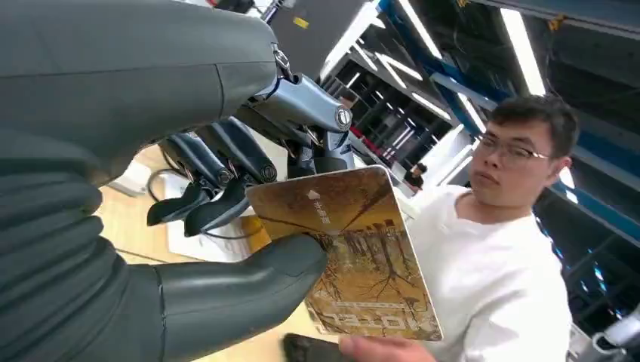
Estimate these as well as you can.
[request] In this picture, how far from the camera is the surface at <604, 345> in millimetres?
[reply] ~1553 millimeters
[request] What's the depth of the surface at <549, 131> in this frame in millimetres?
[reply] ~539 millimeters
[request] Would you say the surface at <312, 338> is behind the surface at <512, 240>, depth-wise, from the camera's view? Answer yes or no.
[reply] no
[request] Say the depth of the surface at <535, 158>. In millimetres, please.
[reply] ~557 millimeters
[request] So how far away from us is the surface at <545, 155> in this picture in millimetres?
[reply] ~552 millimeters
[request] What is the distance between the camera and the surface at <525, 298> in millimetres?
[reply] ~532 millimeters
